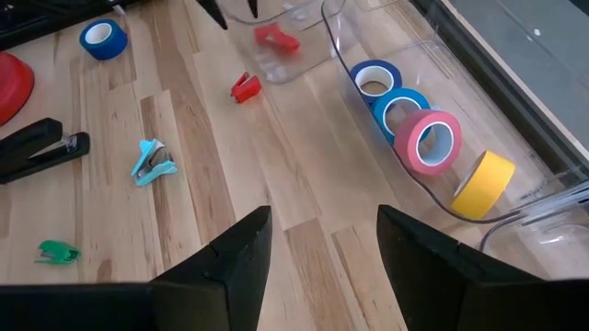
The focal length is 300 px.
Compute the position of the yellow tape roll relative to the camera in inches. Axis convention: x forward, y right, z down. 9.6, 5.9, 0.6
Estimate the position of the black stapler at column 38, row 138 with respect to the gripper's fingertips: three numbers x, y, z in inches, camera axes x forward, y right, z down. 9.6, -12.7, -2.0
